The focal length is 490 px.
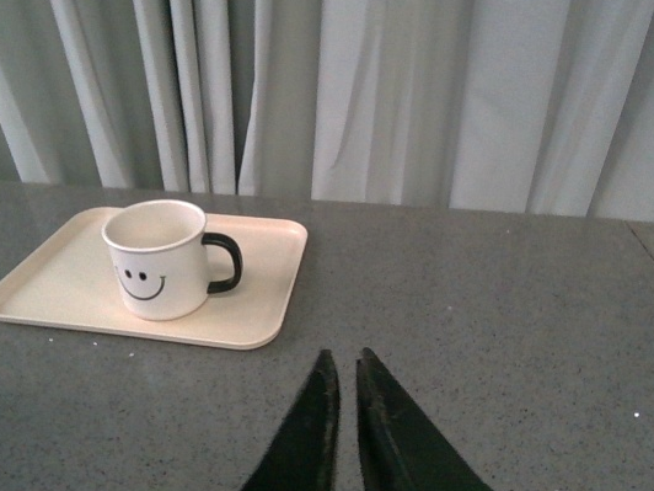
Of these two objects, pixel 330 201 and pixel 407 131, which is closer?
pixel 407 131

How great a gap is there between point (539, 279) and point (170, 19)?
534 mm

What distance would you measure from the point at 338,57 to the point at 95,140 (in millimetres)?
371

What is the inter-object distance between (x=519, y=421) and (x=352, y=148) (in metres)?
0.388

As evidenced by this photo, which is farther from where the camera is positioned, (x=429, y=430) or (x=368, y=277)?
(x=368, y=277)

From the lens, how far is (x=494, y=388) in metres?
0.407

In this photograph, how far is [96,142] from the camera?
68.9 cm

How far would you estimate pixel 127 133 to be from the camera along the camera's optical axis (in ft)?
2.315

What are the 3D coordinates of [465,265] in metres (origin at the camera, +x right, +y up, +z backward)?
(0.157, -0.023, -0.564)

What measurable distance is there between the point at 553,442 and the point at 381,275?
0.238 metres

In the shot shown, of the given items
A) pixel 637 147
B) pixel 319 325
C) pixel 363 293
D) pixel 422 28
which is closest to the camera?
pixel 319 325

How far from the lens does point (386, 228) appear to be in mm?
635

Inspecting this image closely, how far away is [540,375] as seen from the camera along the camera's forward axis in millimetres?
420

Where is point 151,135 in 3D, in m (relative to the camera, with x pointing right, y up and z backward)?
(-0.256, 0.160, -0.705)

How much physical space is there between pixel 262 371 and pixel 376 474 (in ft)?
1.160

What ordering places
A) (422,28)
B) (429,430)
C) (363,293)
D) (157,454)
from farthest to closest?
(422,28), (363,293), (157,454), (429,430)

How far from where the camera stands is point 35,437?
1.160 ft

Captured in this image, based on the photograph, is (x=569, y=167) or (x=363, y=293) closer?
(x=363, y=293)

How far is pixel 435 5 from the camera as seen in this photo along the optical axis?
21.80 inches

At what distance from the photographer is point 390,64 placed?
57.7cm

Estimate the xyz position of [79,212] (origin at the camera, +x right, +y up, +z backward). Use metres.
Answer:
(-0.339, 0.045, -0.654)

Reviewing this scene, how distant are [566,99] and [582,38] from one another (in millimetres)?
65

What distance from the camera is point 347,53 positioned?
566 millimetres
